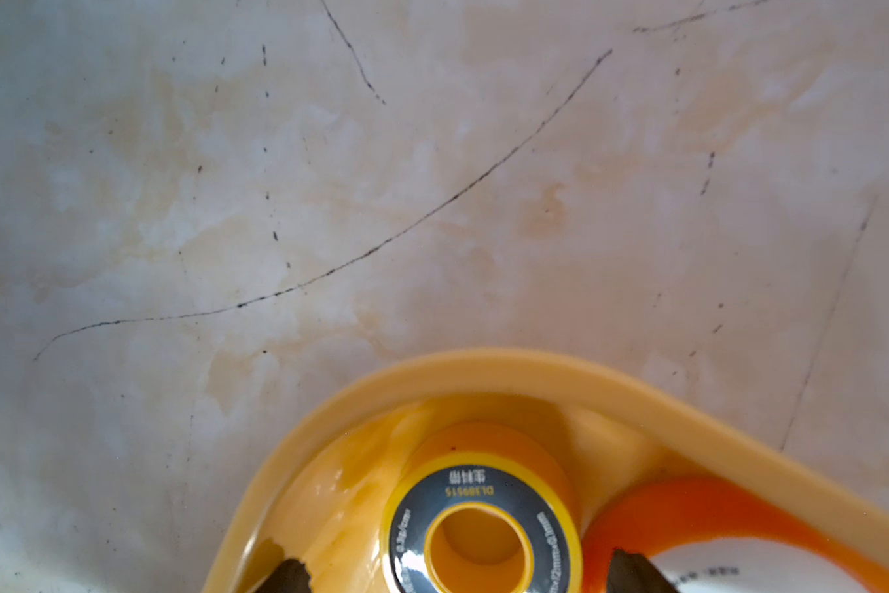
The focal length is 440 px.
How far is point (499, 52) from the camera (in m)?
0.120
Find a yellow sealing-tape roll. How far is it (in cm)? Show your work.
Position in the image: (478, 531)
Opposite edges: (381, 549), (576, 532)
Apparent size = √((576 - 381)² + (549 - 532)²) = 196 px
Real size ≈ 5.2 cm
Distance from the camera = focal length × real size / apparent size = 440 × 5.2 / 196 = 11.7 cm
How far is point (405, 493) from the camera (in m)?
0.117
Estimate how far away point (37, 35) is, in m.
0.144
